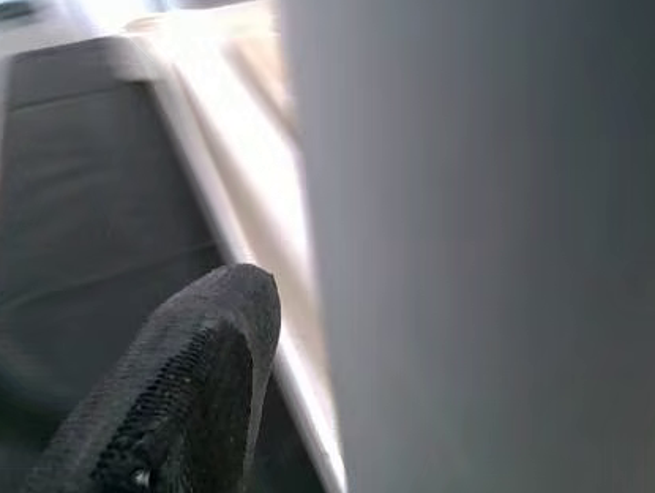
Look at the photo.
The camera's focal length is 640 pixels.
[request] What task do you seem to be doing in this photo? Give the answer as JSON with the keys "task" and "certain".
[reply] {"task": "unclear from this blurry view", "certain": false}
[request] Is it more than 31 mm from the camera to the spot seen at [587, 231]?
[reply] yes
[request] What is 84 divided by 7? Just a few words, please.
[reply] It's 12.
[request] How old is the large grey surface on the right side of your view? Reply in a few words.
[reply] I can't tell its age.
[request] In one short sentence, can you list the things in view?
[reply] I see a dark textured gripper finger, a large plain grey surface, a dark panel-like surface and a bright pale strip between them.
